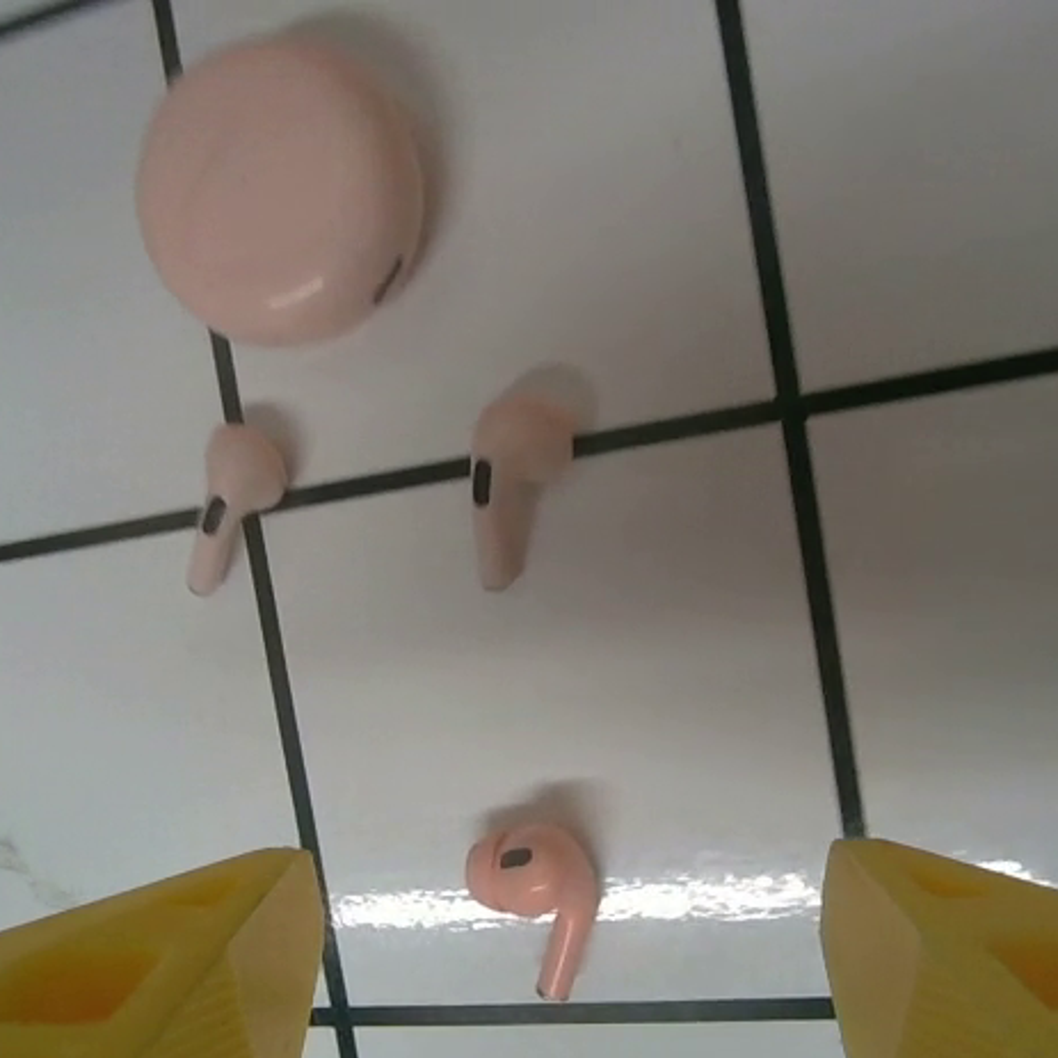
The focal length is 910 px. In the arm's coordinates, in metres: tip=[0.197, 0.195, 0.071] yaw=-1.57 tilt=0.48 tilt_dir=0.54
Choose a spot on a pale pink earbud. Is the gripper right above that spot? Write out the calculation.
Pale pink earbud: pixel (529, 869)
Going straight down, the gripper lands at: (663, 739)
Offset right in the image: about -0.021 m
Offset up in the image: about -0.021 m
Image right, in the arm's axes = (cos(yaw), sin(yaw)) = (cos(-1.57), sin(-1.57)) = (0.001, -1.000)
Image up, in the arm's axes = (-sin(yaw), cos(yaw)) = (1.000, 0.001)
Move = offset right * image right + offset up * image up = -0.021 * (0.001, -1.000) + (-0.021) * (1.000, 0.001) = (-0.021, 0.021) m
New position = tip + move = (0.197, 0.195) + (-0.021, 0.021) = (0.176, 0.216) m
Distance to move = sqrt((-0.021)^2 + 0.021^2) = 0.030 m
Lined up (within 0.02 m)? 0.030 >= 0.02, so no
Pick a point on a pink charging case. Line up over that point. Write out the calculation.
Pink charging case: pixel (279, 188)
Going straight down, the gripper lands at: (663, 739)
Offset right in the image: about -0.055 m
Offset up in the image: about 0.091 m
Image right, in the arm's axes = (cos(yaw), sin(yaw)) = (cos(-1.57), sin(-1.57)) = (0.001, -1.000)
Image up, in the arm's axes = (-sin(yaw), cos(yaw)) = (1.000, 0.001)
Move = offset right * image right + offset up * image up = -0.055 * (0.001, -1.000) + 0.091 * (1.000, 0.001) = (0.091, 0.055) m
New position = tip + move = (0.197, 0.195) + (0.091, 0.055) = (0.288, 0.250) m
Distance to move = sqrt(0.091^2 + 0.055^2) = 0.106 m
Lined up already (within 0.02 m)? 0.106 >= 0.02, so no
